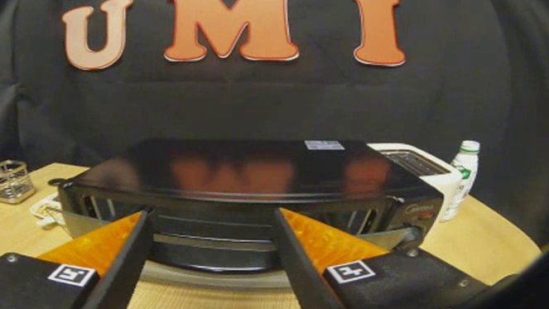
What's farther from the viewpoint: the spot at pixel (291, 273) or the toaster oven seen at (247, 186)? -> toaster oven seen at (247, 186)
The spot at pixel (436, 68) is further than the spot at pixel (299, 293) by how much? Measure in cm. No need to be exact. Digits only. -> 57
Compute the depth difference, the spot at pixel (344, 87) minus the spot at pixel (31, 244). Measure in cm. No need to be exact. Digits only. -> 39
how far apart the toaster oven seen at (247, 186) and the spot at pixel (360, 256)
Measure in cm. No need to be exact. Digits only. -> 15
What's the depth to the spot at pixel (360, 256)? Measure in cm. No need to be exact. Digits only. -> 11
